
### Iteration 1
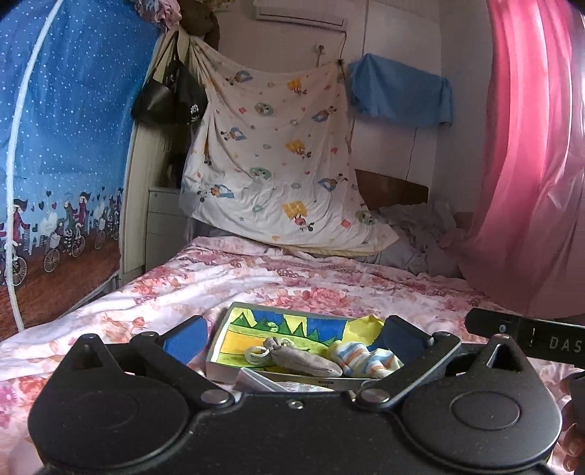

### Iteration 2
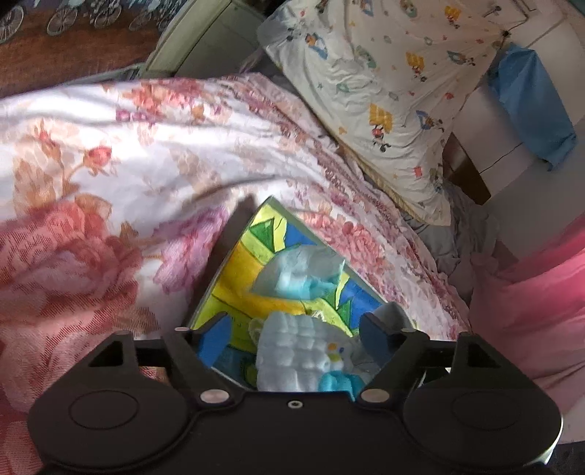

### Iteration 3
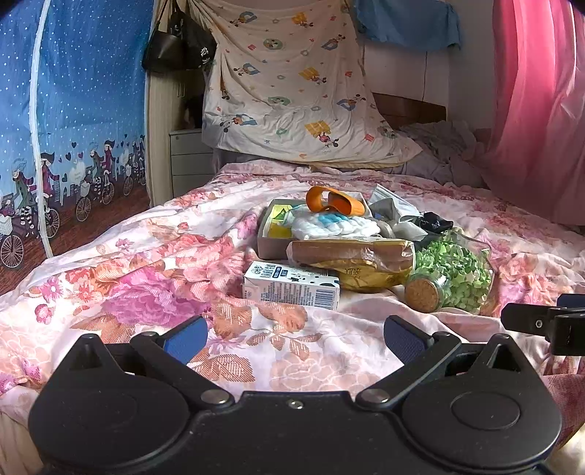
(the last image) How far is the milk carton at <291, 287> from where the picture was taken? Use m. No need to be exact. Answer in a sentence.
It's about 0.3m away.
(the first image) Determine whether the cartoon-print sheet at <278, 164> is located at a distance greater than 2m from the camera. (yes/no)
No
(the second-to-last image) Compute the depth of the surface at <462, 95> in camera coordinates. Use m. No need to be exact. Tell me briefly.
Estimated at 1.1m.
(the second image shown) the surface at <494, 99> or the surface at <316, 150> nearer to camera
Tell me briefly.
The surface at <316, 150>, I think.
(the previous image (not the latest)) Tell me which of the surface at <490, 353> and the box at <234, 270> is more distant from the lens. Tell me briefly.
The box at <234, 270>.
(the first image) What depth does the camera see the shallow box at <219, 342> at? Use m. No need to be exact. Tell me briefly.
Estimated at 0.5m.
